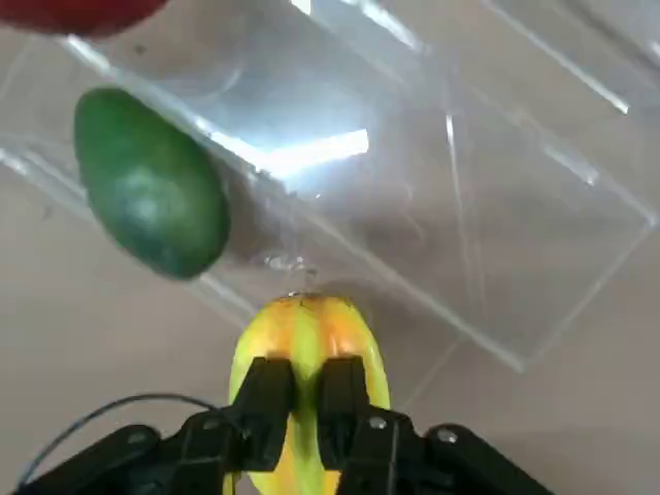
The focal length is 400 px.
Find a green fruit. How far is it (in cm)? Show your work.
Pixel: (152, 183)
Edges: (74, 133), (226, 242)
Size in the image = sqrt((226 - 74)^2 + (242 - 133)^2) = 187 px
Actual size ≈ 8.0 cm
Depth = focal length * actual size / size in the image = 400 * 8.0 / 187 = 17.1 cm
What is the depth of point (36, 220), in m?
0.256
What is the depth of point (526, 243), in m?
0.243
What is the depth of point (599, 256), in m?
0.242
